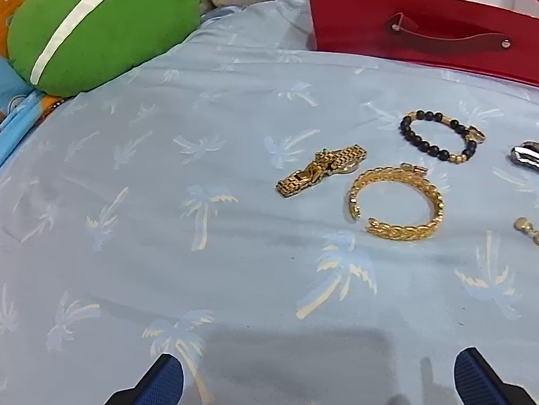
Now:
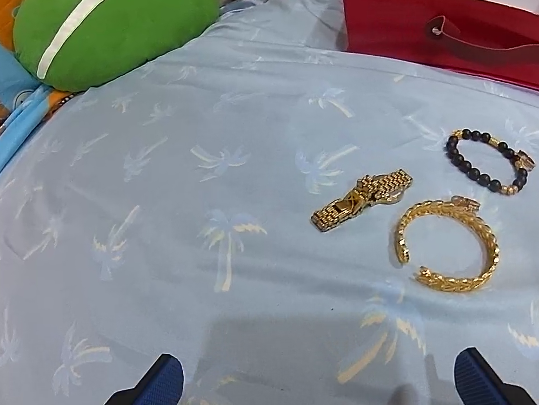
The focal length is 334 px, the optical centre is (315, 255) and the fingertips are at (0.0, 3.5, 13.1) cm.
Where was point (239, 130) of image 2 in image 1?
[216, 122]
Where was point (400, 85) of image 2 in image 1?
[361, 77]
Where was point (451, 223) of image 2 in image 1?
[401, 187]
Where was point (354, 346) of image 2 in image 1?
[312, 287]
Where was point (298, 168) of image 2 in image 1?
[267, 149]
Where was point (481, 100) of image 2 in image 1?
[437, 86]
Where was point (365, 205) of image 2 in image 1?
[323, 174]
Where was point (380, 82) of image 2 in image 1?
[343, 75]
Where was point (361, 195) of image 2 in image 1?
[319, 166]
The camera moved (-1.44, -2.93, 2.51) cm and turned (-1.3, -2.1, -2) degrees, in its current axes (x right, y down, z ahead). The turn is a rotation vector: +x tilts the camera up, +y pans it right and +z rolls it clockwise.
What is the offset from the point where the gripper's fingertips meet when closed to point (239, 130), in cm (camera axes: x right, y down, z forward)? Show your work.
Match in image 1: (216, 122)
Lens distortion: too large to triangulate
Depth by eye ≈ 25.7 cm
Right of the camera ≈ -6.2 cm
Down from the camera ≈ -10.3 cm
Offset = (right, down, depth) - fingertips = (-6.2, -10.3, 25.7) - (0.0, 3.5, 13.1) = (-6.2, -13.8, 12.6) cm
Between the fingers? no
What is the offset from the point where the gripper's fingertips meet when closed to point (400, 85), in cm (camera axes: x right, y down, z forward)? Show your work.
Match in image 1: (361, 77)
Lens distortion: too large to triangulate
Depth by eye ≈ 26.6 cm
Right of the camera ≈ 7.7 cm
Down from the camera ≈ -15.4 cm
Offset = (right, down, depth) - fingertips = (7.7, -15.4, 26.6) - (0.0, 3.5, 13.1) = (7.7, -18.9, 13.5) cm
Between the fingers? no
